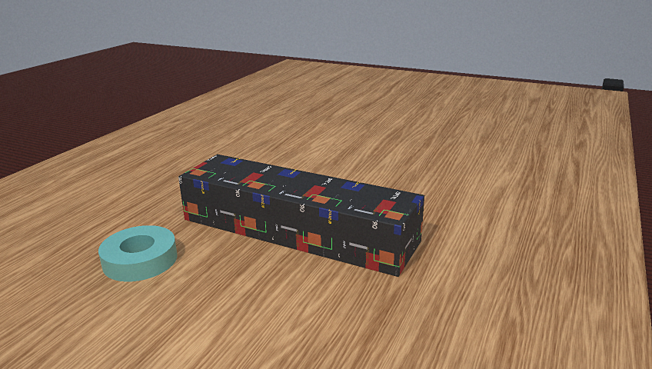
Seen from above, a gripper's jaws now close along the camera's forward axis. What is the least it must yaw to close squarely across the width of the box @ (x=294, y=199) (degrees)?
27°

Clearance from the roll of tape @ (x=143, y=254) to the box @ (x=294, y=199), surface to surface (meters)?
0.046m

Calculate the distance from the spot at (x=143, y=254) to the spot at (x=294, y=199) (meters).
0.150m

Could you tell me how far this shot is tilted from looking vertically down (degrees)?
64°

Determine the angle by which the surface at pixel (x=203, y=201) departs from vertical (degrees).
0°

